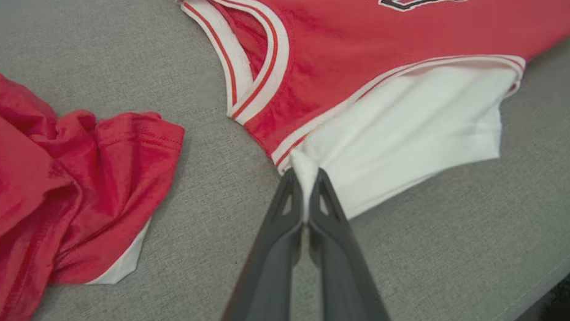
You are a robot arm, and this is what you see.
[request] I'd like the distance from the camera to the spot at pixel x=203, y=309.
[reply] 19.2cm.
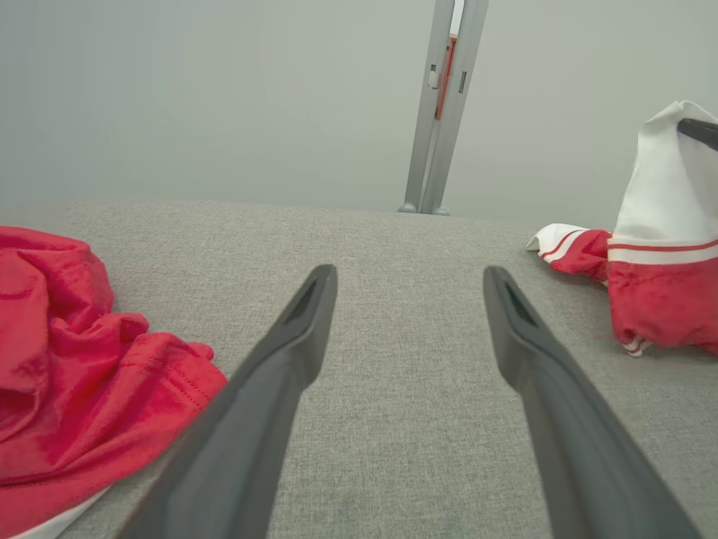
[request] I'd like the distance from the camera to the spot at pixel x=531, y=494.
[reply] 17.5cm.
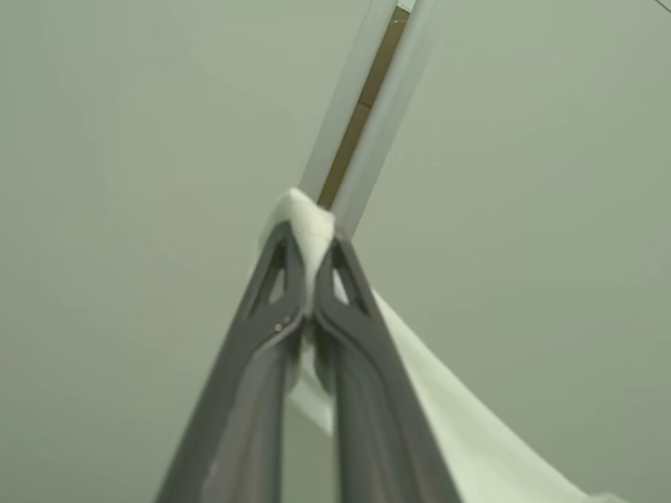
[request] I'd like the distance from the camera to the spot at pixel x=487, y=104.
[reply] 67.4cm.
